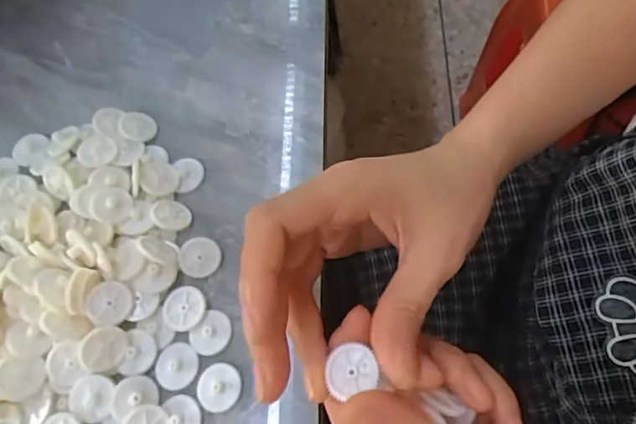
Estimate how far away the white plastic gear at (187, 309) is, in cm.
27.3
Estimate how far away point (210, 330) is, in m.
0.27
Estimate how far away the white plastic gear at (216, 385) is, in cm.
25.6
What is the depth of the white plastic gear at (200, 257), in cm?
28.4
